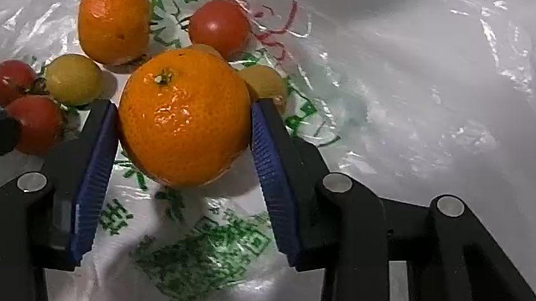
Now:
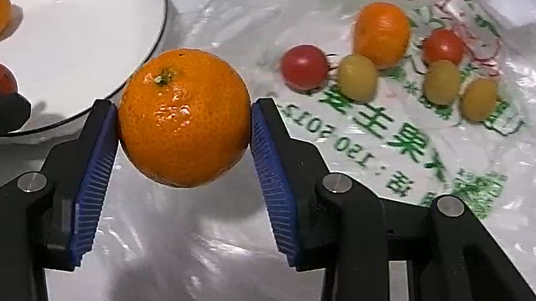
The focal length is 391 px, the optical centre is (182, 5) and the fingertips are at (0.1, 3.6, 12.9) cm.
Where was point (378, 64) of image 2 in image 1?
[104, 61]
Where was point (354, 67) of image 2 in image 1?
[58, 68]
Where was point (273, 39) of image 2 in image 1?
[10, 47]
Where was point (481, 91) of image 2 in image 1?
[260, 83]
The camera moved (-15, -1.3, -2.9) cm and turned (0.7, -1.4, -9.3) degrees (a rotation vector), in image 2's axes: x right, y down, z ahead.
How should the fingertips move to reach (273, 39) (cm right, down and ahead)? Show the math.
Match in image 1: (10, 47)
Lens distortion: noticeable, but triangulation still works here
With the camera's turn undone = (10, 47) rotated by (-0.7, 1.4, 9.3) degrees = (16, 24)
Disparity in x = 16 - 273 = -257 px
Pixels from centre = 16 - 182 = -166 px
Depth = (focal length · move right - pixels from centre · move ahead) / disparity = (391 · (-15) - (-166) · (-2.9)) / (-257) = (-5865 - 481.4) / (-257) = -6346.4 / (-257) = 24.7 cm
Right of the camera = (x - centre x) · depth / focal length = (273 - 182) · 24.7 / 391 = 5.7 cm
Down from the camera = (y - centre y) · depth / focal length = (39 - 5) · 24.7 / 391 = 2.1 cm
From the fingertips = (right, down, depth) - fingertips = (5.7, 2.1, 24.7) - (0.1, 3.6, 12.9) = (5.6, -1.5, 11.8) cm
Between the fingers? no
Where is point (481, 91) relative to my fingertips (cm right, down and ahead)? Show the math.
Match in image 1: (260, 83)
Lens distortion: too large to triangulate
Depth by eye ≈ 17.3 cm
Right of the camera ≈ 17.2 cm
Down from the camera ≈ 5.0 cm
From the fingertips = (right, down, depth) - fingertips = (17.2, 5.0, 17.3) - (0.1, 3.6, 12.9) = (17.1, 1.4, 4.4) cm
Between the fingers? no
